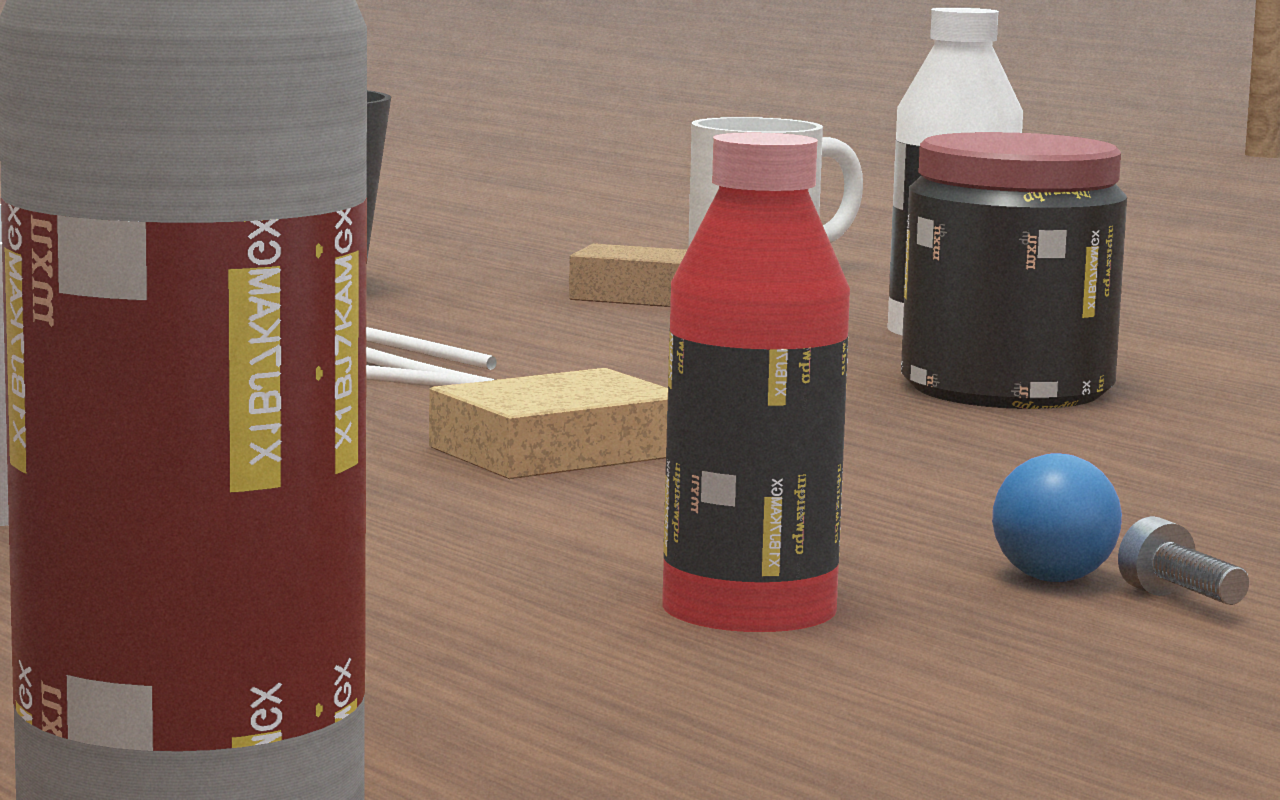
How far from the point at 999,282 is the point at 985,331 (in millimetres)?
21

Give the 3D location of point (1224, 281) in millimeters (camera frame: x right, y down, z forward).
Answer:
(303, -62, 1422)

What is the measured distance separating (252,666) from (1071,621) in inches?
12.70

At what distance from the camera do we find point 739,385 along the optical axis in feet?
2.555

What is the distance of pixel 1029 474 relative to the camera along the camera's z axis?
842 millimetres

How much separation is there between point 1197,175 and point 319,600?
1.362 m

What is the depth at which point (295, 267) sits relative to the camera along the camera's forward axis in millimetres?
554

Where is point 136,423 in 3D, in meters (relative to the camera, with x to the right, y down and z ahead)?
(-0.101, 0.005, 0.550)

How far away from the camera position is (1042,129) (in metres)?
2.098

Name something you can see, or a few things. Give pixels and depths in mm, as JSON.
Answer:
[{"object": "bolt", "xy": [1176, 563], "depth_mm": 827}, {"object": "box", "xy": [550, 422], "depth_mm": 970}]

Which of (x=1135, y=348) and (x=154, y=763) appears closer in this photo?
(x=154, y=763)

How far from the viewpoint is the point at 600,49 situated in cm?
269.6

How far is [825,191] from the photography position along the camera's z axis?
1.723 metres

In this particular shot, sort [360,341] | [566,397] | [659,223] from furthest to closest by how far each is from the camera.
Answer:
1. [659,223]
2. [566,397]
3. [360,341]

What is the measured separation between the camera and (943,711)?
0.727m

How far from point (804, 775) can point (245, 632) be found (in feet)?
0.565

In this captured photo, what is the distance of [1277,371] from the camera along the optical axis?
46.91 inches

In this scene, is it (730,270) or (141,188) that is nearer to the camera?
(141,188)
